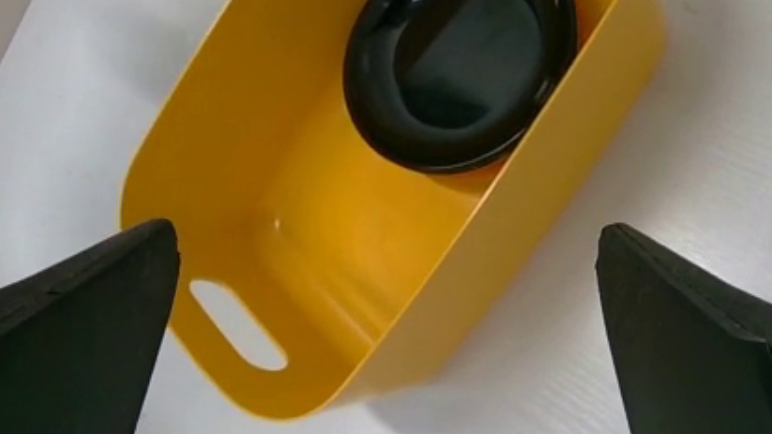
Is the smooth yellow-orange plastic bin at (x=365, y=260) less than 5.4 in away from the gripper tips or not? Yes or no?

No

